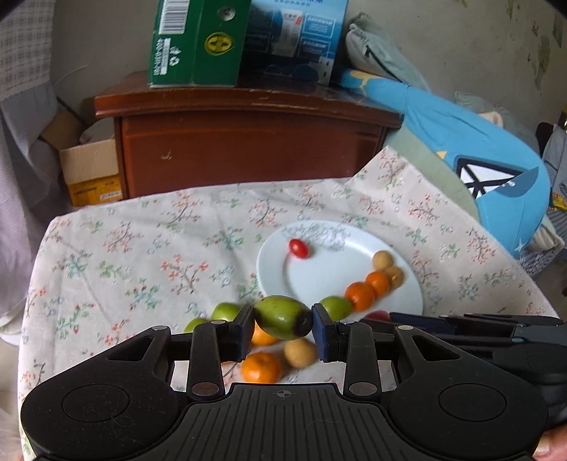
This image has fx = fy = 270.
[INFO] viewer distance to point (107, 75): 0.517 m
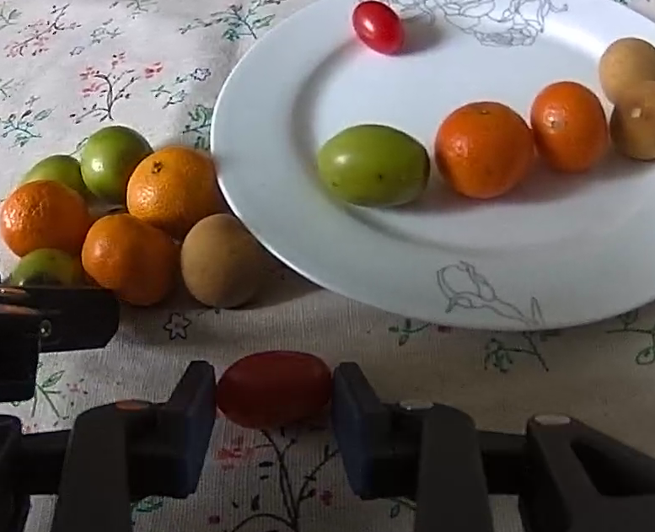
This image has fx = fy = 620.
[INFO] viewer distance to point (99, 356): 0.193 m
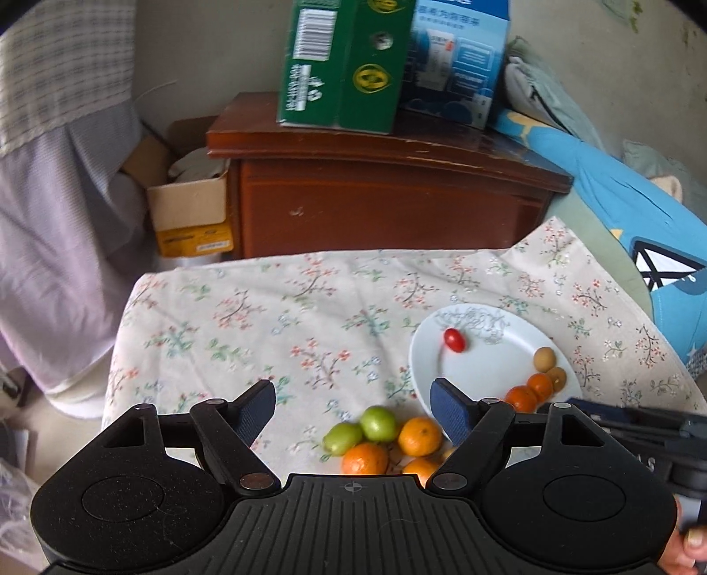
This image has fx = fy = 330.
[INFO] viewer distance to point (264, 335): 0.318 m
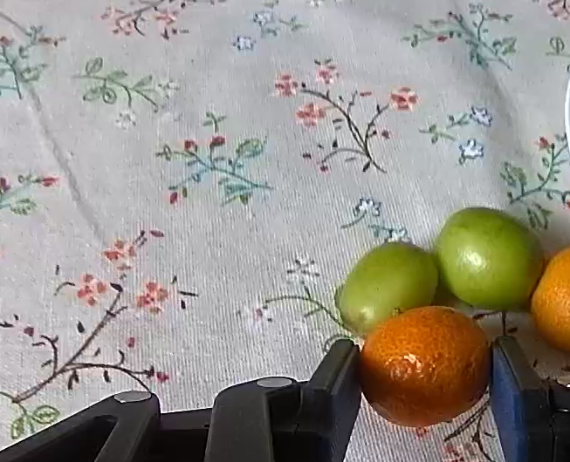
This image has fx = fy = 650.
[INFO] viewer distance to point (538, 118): 0.242 m
